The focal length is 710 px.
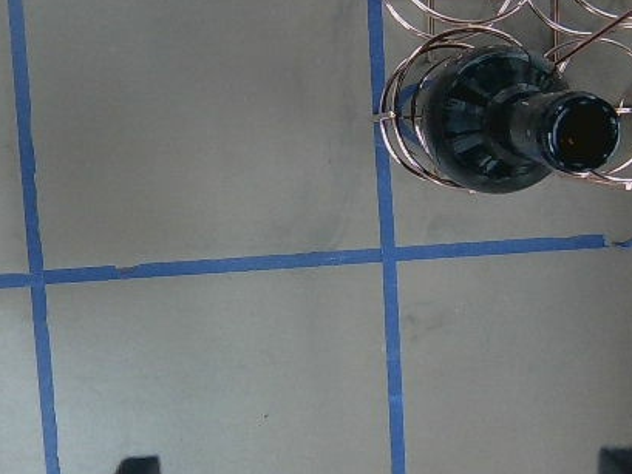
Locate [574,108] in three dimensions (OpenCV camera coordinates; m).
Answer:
(0.087, -0.043, 0.238)

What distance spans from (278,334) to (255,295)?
3.2 cm

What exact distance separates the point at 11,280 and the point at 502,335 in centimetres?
34.4

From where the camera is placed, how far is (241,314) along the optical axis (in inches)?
19.80

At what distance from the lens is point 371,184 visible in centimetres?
49.3

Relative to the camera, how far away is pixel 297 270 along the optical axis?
1.640 ft

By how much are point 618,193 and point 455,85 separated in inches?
8.93

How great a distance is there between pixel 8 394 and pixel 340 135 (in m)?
0.294

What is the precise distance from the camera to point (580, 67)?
485 millimetres

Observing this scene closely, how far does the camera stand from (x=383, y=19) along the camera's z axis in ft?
1.573

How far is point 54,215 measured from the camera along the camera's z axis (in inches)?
19.39

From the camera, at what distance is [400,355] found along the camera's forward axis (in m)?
0.508

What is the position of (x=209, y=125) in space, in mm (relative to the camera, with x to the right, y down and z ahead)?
(-73, -76, 486)

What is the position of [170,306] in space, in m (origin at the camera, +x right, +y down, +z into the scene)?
(-0.101, 0.048, 0.502)

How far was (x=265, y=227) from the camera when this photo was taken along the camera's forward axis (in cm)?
49.6

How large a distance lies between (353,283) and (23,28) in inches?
11.13

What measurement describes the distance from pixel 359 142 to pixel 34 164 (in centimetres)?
22.2

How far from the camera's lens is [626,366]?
1.679 ft
